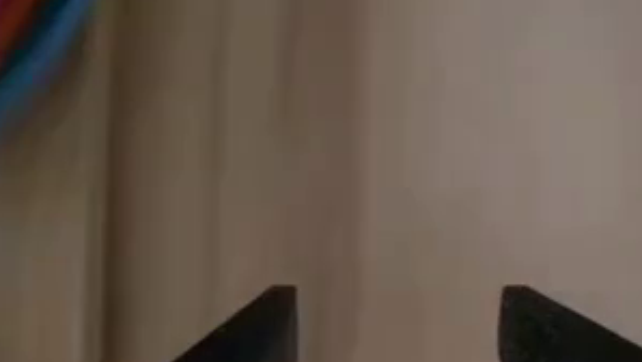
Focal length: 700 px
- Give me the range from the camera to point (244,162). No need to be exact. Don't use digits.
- Two hundred twenty-one millimetres
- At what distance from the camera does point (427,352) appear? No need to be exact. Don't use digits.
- Two hundred eleven millimetres
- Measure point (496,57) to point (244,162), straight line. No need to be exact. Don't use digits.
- Eighty-four millimetres
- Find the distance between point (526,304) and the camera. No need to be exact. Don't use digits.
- Ninety-six millimetres
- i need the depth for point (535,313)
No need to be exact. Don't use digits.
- Ninety-two millimetres
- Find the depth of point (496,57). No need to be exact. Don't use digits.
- Two hundred eleven millimetres
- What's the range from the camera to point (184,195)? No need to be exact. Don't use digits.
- Two hundred twenty-three millimetres
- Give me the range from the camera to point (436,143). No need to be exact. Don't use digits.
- Two hundred thirteen millimetres
